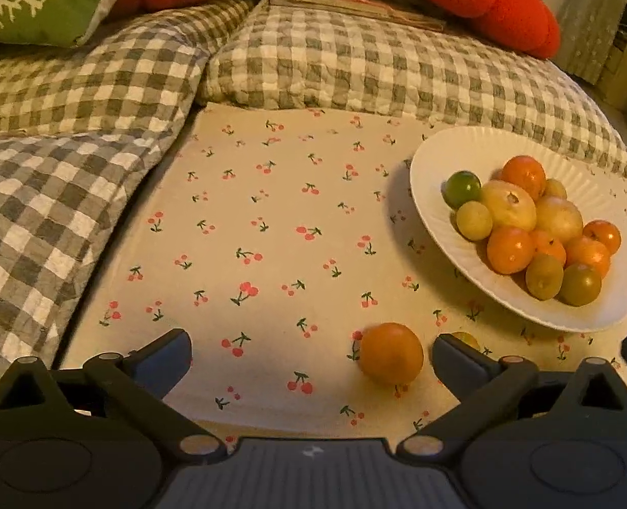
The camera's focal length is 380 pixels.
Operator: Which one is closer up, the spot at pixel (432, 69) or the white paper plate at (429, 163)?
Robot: The white paper plate at (429, 163).
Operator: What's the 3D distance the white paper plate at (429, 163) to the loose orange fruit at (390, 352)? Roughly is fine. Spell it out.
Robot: Fifteen centimetres.
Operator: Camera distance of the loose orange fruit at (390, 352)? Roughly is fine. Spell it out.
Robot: Nineteen centimetres.
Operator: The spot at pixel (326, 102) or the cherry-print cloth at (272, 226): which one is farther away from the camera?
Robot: The spot at pixel (326, 102).
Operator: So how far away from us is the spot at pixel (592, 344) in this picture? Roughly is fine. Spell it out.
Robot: Twenty-two centimetres.
